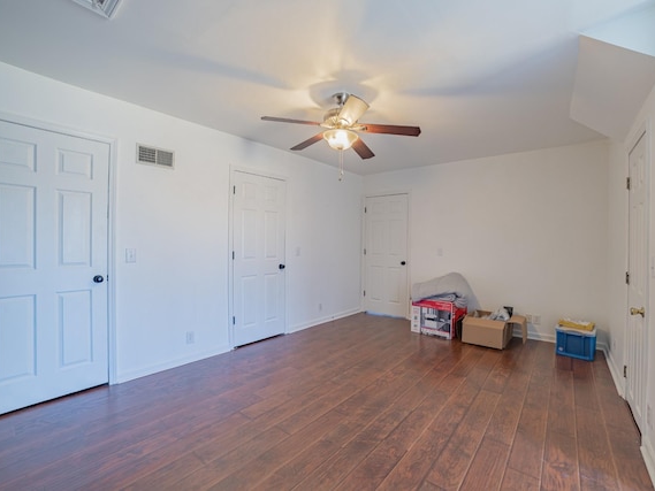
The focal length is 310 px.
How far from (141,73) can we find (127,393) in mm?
2610

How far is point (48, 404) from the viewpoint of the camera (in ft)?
8.37

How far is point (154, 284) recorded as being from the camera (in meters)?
3.14

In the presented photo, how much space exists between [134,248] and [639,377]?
4.21m

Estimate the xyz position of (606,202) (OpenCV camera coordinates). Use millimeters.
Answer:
(3335, -509, 3594)

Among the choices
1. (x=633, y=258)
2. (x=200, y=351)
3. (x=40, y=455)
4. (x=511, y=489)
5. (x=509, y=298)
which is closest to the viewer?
(x=511, y=489)

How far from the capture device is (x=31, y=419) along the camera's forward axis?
235 centimetres

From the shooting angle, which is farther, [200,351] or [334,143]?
[200,351]

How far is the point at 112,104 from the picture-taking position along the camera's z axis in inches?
112

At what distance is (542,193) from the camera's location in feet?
13.2

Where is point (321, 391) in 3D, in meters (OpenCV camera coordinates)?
(-0.05, 1.27, 2.71)

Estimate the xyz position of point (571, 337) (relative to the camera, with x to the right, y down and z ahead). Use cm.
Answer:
(277, 104, 342)

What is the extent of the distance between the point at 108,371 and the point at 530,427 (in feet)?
11.4

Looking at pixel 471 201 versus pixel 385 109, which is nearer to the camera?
pixel 385 109

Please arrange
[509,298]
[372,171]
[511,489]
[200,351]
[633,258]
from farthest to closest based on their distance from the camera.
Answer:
[372,171] > [509,298] > [200,351] > [633,258] > [511,489]

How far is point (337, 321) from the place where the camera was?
5.08 m

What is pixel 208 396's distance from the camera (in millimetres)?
2673

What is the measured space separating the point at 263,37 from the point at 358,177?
385cm

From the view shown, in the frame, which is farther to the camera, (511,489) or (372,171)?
(372,171)

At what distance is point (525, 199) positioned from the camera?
415 cm

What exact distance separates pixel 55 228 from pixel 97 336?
98 cm

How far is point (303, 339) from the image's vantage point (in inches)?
163

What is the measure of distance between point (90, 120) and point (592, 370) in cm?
527
